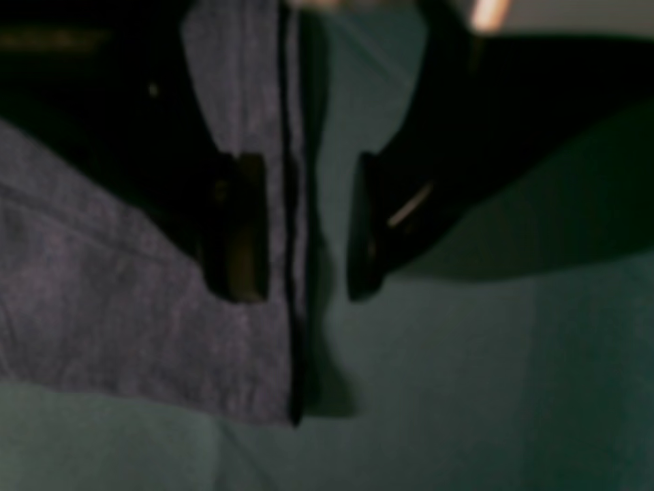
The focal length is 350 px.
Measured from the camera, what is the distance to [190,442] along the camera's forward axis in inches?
5.87

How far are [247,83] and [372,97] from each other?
5.3 cm

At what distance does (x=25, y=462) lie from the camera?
163 mm

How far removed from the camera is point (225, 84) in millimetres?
149

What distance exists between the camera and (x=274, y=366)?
0.464 feet

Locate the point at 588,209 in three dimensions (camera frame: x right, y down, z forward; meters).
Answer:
(0.086, -0.012, 0.127)

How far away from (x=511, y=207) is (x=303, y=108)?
3.41 inches

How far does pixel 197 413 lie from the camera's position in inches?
5.85

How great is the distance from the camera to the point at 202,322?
0.148 m

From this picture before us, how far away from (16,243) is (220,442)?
0.440ft

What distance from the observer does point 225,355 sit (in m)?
0.146

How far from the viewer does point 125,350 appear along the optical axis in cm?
15.5

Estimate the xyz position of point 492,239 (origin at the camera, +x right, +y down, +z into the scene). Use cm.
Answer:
(5.9, -0.2, 13.1)

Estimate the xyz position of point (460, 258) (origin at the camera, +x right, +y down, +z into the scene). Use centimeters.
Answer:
(4.9, 0.5, 13.3)

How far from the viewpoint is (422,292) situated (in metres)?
0.135

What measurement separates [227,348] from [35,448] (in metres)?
0.108

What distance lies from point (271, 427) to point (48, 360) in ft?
0.363
